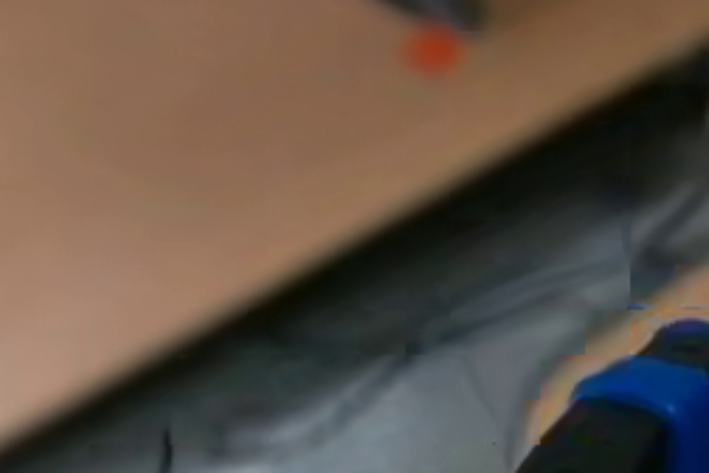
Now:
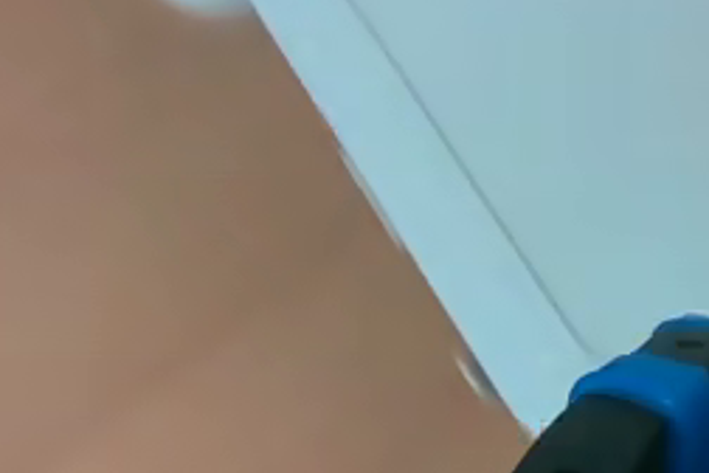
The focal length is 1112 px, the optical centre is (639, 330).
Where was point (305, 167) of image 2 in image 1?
out of view
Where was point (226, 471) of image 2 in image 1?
out of view
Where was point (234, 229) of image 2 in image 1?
out of view
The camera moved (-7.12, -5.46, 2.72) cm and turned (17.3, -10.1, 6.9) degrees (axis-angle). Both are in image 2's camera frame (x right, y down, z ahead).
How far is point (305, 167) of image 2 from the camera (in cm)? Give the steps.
In image 1: out of view, so can't triangulate
Depth by eye ≈ 53.4 cm
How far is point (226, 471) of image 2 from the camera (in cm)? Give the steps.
In image 1: out of view, so can't triangulate
Depth by eye ≈ 51.3 cm
